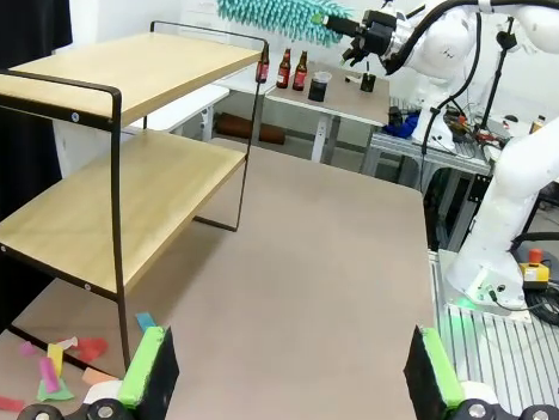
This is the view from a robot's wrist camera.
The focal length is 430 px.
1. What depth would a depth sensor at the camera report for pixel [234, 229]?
0.830 meters.
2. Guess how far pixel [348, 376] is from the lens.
0.564 meters.
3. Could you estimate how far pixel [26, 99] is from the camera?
0.333 meters.
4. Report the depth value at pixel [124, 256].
0.455 meters.
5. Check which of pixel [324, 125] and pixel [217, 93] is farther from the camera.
Pixel [324, 125].
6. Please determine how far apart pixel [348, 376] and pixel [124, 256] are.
0.337 meters.
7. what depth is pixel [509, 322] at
0.924 meters.
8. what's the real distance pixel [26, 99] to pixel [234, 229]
0.533 meters.
